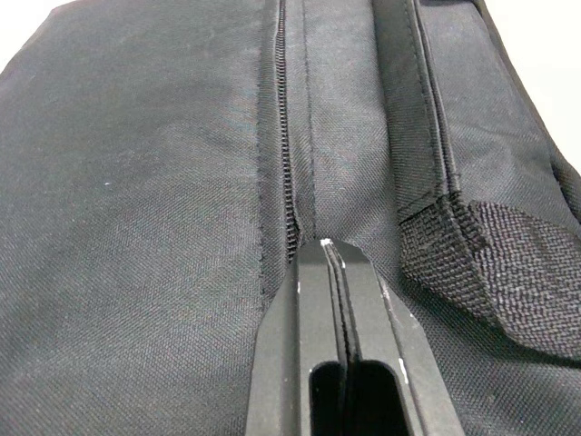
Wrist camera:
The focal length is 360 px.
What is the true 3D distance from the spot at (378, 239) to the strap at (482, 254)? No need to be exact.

That's roughly 3 cm.

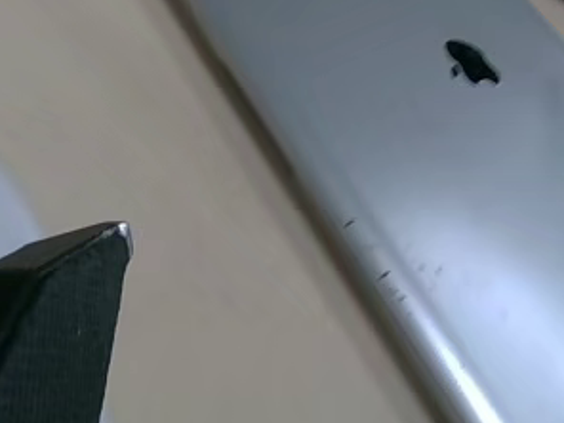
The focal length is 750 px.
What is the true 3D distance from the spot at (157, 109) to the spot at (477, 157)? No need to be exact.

That's roughly 13 cm.

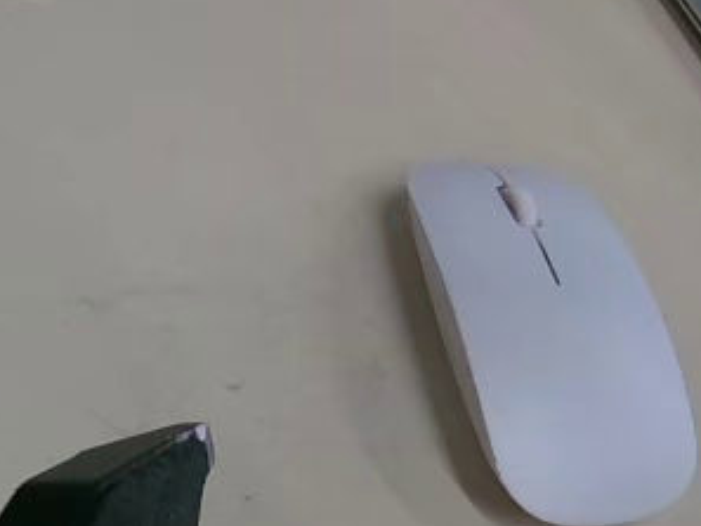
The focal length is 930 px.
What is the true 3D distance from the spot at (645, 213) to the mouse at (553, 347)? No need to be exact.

That's roughly 7 cm.

